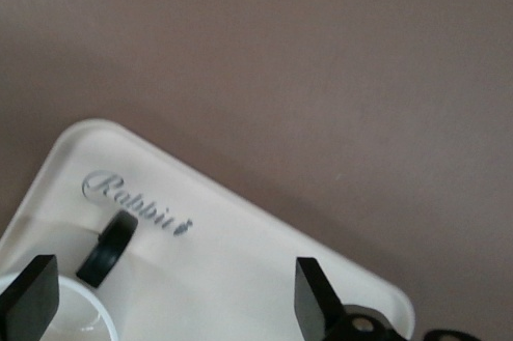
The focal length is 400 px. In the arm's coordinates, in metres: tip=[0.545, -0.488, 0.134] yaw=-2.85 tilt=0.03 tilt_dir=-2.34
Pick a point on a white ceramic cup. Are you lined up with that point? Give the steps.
White ceramic cup: pixel (63, 331)
Going straight down, the gripper lands at: (182, 196)
Offset right in the image ≈ -0.094 m
Offset up in the image ≈ -0.103 m
Image right, in the arm's axes = (cos(yaw), sin(yaw)) = (cos(-2.85), sin(-2.85)) = (-0.958, -0.287)
Image up, in the arm's axes = (-sin(yaw), cos(yaw)) = (0.287, -0.958)
Move = offset right * image right + offset up * image up = -0.094 * (-0.958, -0.287) + (-0.103) * (0.287, -0.958) = (0.060, 0.126) m
New position = tip + move = (0.545, -0.488) + (0.060, 0.126) = (0.605, -0.362) m
Distance to move = sqrt(0.060^2 + 0.126^2) = 0.140 m
Lined up (within 0.02 m)? 0.140 >= 0.02, so no
